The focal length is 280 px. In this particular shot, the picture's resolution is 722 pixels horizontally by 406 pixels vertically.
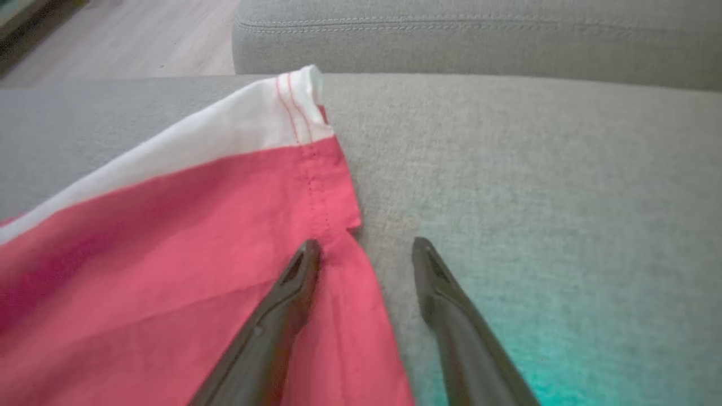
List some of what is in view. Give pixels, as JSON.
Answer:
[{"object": "shorts", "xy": [170, 237]}]

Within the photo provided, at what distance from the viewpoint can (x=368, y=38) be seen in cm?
26.6

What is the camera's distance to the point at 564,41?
0.218 meters

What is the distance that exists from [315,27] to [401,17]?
8.8cm

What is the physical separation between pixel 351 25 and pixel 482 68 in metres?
0.131

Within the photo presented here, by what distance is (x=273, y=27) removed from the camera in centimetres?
29.5

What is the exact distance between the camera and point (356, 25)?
0.264 meters

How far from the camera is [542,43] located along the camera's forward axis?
223 millimetres

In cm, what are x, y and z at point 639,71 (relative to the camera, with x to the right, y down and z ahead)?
(22.4, -12.4, 21.2)

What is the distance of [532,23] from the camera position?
0.720 feet

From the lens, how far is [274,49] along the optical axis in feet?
0.998

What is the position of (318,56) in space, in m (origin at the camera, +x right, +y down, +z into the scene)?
(-0.045, -0.178, 0.289)

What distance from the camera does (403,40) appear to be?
25.7 centimetres

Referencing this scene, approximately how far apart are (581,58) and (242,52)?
34.6 cm

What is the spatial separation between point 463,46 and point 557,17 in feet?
0.239
